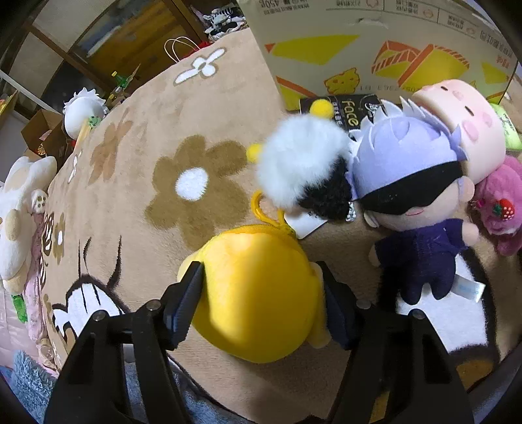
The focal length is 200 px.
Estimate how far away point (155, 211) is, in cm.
17.9
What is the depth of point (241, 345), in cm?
8.6
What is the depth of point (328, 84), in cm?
12.2
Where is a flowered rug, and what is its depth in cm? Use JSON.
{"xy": [137, 183], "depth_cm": 20.2}
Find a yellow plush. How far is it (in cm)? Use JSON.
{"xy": [258, 294], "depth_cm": 9.0}
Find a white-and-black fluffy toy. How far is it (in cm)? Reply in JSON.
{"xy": [303, 166], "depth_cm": 9.5}
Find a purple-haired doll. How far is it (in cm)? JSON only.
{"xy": [408, 183], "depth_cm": 7.3}
